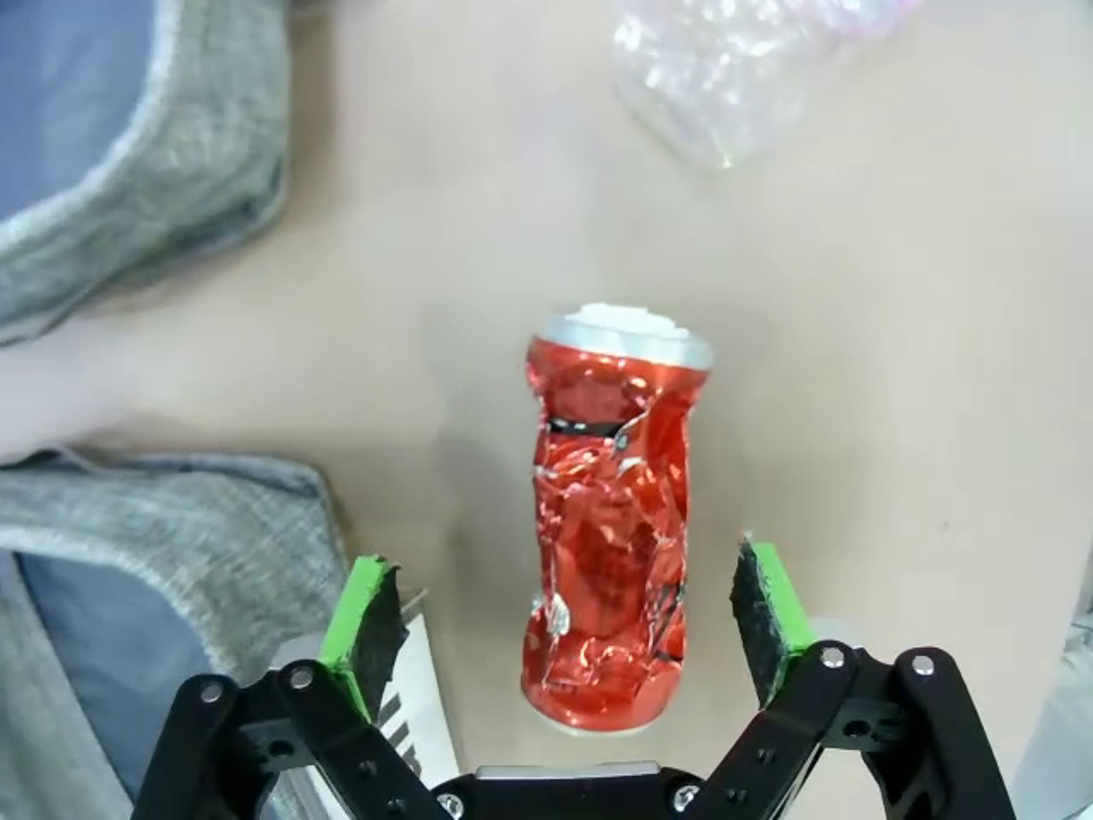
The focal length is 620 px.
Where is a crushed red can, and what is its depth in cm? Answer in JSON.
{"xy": [617, 374], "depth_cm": 15.0}
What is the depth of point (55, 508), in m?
0.144
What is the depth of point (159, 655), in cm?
23.0
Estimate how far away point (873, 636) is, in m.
0.217
